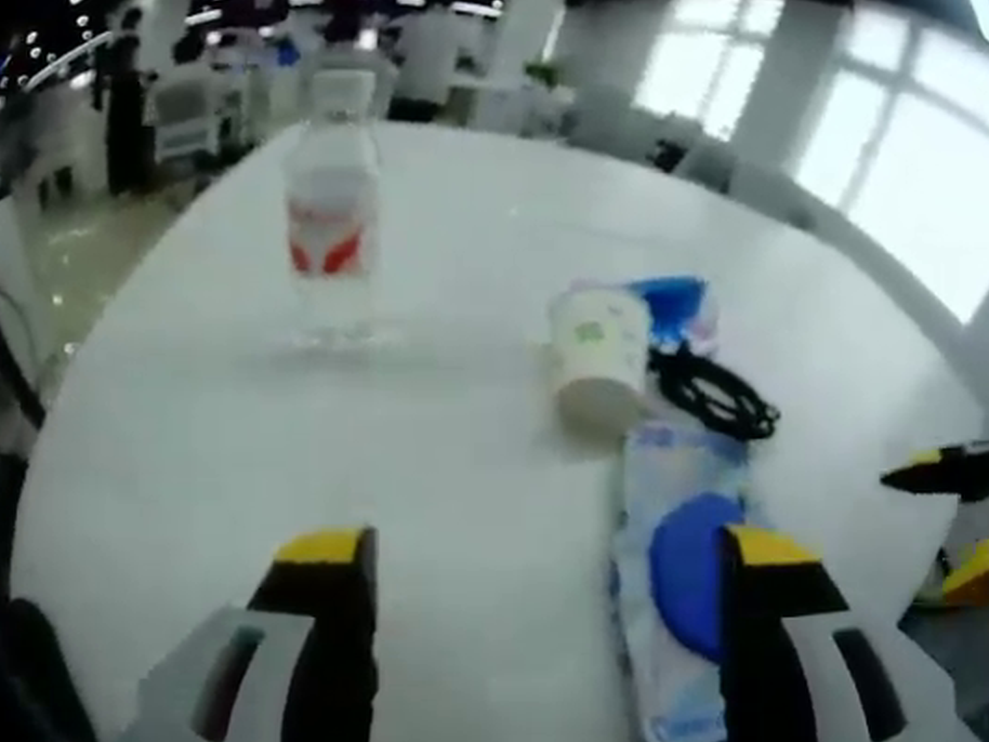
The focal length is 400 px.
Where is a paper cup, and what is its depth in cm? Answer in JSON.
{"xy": [597, 324], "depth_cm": 24.6}
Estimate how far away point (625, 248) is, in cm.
50.8
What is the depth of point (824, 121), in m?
1.814
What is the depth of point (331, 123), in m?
0.150
